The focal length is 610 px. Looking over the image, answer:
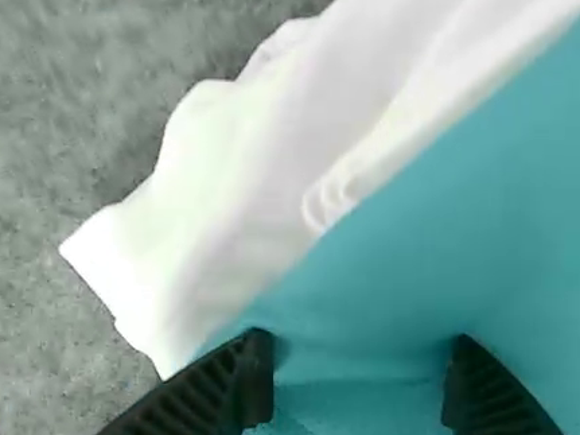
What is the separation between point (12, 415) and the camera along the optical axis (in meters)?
0.14

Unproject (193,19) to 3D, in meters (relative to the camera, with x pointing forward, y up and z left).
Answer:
(0.124, 0.039, 0.019)

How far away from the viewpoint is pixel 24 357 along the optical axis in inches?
5.58

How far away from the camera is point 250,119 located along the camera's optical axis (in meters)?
0.12

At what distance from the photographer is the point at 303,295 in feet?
0.39

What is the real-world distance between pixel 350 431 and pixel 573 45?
0.09m

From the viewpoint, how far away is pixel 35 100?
0.13 metres

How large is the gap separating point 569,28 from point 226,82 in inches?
2.58

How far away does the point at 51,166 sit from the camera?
0.13 meters

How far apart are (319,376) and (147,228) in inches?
1.85

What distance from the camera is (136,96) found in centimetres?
12.8

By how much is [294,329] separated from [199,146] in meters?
0.04

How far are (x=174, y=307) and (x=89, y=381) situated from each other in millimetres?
34

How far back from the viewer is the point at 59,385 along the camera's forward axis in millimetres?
142

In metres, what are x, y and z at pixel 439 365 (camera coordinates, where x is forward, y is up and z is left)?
(0.124, -0.030, -0.031)

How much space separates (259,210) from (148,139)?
1.14 inches

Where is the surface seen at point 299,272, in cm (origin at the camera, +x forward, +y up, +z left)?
(11.9, -1.1, -0.2)

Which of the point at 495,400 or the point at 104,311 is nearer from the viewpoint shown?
the point at 495,400

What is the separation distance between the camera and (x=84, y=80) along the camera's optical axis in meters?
0.13
